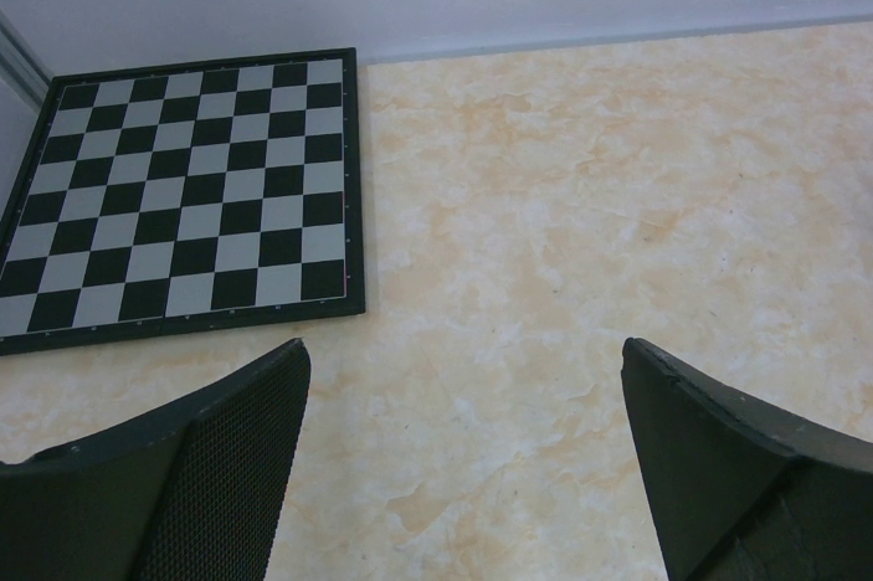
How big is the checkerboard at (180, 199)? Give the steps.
Real size ≈ 31.3 cm
Edges: (4, 218), (357, 182)
Size in the image = √((357 - 4)² + (218 - 182)²) = 355 px
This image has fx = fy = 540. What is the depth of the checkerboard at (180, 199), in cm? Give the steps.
Distance from the camera = focal length · real size / size in the image = 540 · 31.3 / 355 = 47.6 cm
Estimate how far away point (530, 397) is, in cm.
40.6
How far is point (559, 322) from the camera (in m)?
0.44
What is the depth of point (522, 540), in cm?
35.8
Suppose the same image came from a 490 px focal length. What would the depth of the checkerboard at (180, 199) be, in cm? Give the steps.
Distance from the camera = focal length · real size / size in the image = 490 · 31.3 / 355 = 43.2 cm
